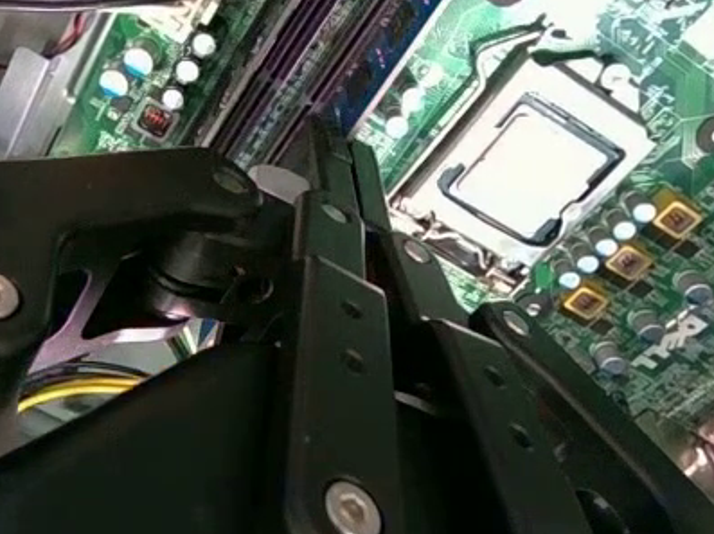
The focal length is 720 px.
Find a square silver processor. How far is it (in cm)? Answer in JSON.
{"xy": [547, 144], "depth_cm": 19.2}
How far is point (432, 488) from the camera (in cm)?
8.2
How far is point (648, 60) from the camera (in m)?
0.18
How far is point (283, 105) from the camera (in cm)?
19.2
